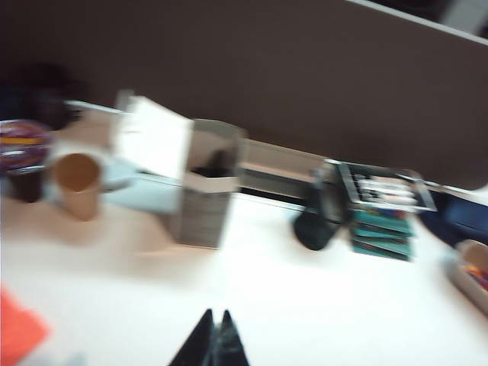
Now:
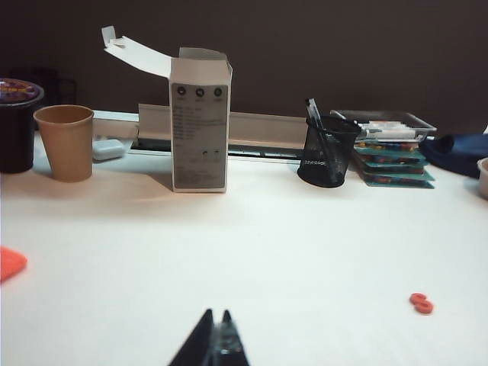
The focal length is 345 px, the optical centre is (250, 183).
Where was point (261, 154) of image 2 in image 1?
[262, 190]
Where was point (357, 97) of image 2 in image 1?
[371, 142]
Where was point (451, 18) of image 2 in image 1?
out of view
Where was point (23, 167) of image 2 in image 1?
[38, 198]
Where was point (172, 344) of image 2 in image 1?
out of view
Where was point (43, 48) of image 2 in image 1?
[58, 47]
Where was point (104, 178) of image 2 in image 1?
[113, 217]
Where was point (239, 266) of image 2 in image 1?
hidden
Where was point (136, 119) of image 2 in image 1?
hidden
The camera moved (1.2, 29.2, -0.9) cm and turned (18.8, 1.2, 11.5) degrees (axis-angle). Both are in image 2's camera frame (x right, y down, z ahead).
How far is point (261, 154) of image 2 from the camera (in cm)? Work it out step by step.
Same point in image 1: (262, 190)
Lens distortion: small
Corrected for the turn = (262, 190) rotated by (-18.8, -1.2, -11.5) degrees = (268, 305)
Disparity in y = 305 - 154 = 151 px
Pixels from centre = 305 - 183 = 122 px
Depth = (focal length · move down - pixels from centre · move ahead) / disparity = (345 · 29.2 - 122 · (-0.9)) / 151 = (10074 - (-109.8)) / 151 = 10183.8 / 151 = 67.4 cm
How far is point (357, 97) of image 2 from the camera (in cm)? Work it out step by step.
Same point in image 1: (371, 142)
Lens distortion: small
Corrected for the turn = (371, 142) rotated by (-18.8, -1.2, -11.5) degrees = (364, 233)
Disparity in y = 233 - 97 = 136 px
Pixels from centre = 233 - 183 = 50 px
Depth = (focal length · move down - pixels from centre · move ahead) / disparity = (345 · 29.2 - 50 · (-0.9)) / 136 = (10074 - (-45)) / 136 = 10119 / 136 = 74.4 cm
